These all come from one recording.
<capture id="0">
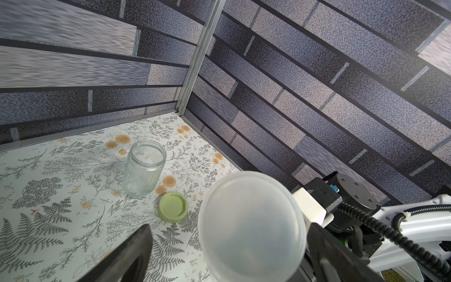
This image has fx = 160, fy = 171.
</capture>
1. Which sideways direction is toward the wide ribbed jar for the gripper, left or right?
left
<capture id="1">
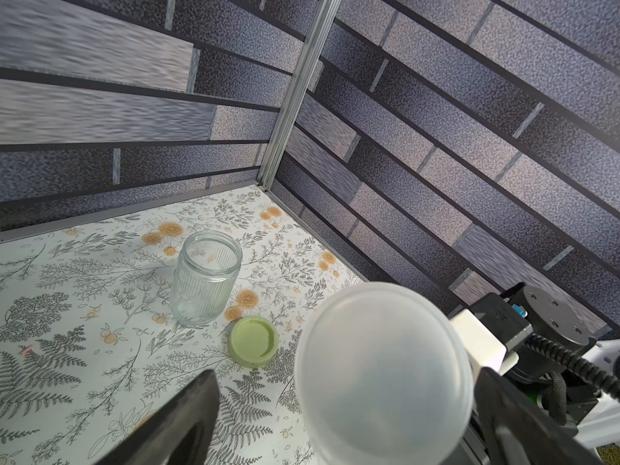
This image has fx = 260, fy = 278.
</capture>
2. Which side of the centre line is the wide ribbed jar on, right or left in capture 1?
left
